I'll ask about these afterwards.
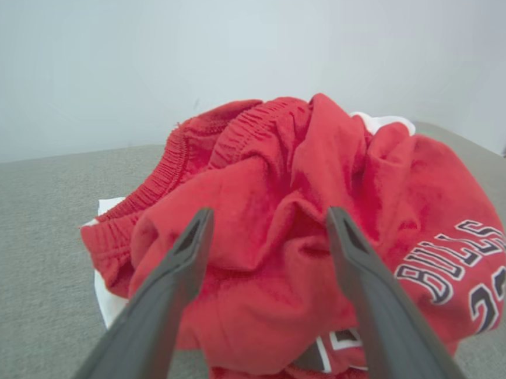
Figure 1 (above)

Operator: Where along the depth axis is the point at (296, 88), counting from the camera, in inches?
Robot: Maybe 22.8 in.
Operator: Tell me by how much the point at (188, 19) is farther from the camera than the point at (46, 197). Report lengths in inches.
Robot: Approximately 7.7 in.
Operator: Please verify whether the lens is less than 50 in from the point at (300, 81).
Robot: Yes
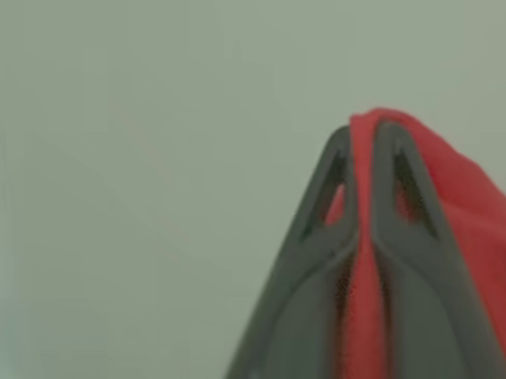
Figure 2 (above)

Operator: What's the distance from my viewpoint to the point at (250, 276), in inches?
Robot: Approximately 25.5 in.
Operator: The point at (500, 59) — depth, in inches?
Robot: 17.9 in.
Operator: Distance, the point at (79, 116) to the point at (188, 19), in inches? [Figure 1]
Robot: Best guess: 8.9 in.
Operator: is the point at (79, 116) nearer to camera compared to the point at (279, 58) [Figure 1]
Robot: Yes
